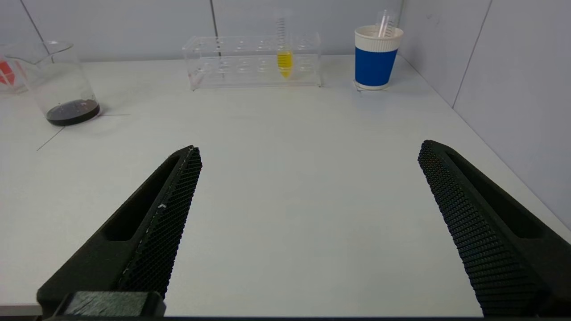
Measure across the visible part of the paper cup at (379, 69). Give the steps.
Actual size: about 8.5 cm
Opposite edges: (379, 38), (379, 89)
Apparent size = 89 - 38 = 51 px
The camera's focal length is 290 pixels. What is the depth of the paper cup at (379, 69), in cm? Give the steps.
Depth = focal length * actual size / apparent size = 290 * 8.5 / 51 = 48.3 cm
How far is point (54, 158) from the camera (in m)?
0.366
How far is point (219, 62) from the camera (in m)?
0.596
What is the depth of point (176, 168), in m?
0.103
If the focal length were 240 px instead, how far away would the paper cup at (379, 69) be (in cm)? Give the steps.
Depth = focal length * actual size / apparent size = 240 * 8.5 / 51 = 40.0 cm
